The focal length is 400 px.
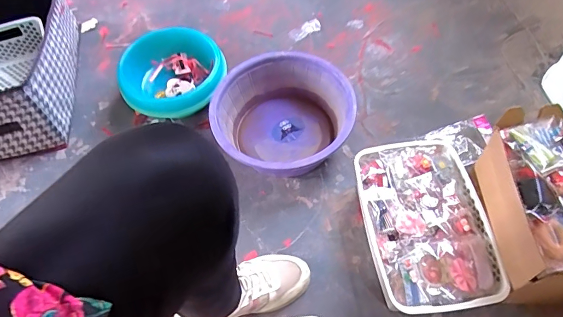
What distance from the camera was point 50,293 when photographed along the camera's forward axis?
28.9 centimetres

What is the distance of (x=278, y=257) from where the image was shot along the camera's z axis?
0.72 meters

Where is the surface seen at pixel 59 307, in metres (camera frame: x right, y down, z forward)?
(-0.156, 0.105, 0.277)

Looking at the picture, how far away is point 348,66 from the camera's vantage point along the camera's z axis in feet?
3.20

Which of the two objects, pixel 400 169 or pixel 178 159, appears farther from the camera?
pixel 400 169

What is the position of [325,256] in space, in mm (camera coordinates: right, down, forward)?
(84, 187, 751)

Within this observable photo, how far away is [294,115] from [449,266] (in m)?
0.46

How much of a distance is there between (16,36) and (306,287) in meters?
1.01

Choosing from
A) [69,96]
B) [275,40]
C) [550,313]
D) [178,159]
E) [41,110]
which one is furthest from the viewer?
[275,40]

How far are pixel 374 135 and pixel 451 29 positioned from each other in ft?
1.36

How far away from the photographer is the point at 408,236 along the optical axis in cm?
65.5

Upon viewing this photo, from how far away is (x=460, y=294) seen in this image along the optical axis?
2.051 ft

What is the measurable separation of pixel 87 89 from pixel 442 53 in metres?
0.90

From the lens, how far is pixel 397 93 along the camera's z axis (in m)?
0.94

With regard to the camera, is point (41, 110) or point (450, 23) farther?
point (450, 23)

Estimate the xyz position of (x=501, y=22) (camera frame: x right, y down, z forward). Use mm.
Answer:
(575, -355, 1032)

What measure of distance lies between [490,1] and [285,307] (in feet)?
3.17

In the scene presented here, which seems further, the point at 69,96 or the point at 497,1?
the point at 497,1

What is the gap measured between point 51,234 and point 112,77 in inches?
31.42

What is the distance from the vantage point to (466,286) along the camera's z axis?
2.053ft

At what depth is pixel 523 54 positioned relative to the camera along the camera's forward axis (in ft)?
3.20

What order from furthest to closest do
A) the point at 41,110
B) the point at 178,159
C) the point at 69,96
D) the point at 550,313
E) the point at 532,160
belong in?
the point at 69,96 > the point at 41,110 > the point at 550,313 > the point at 532,160 > the point at 178,159

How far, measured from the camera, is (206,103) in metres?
0.86
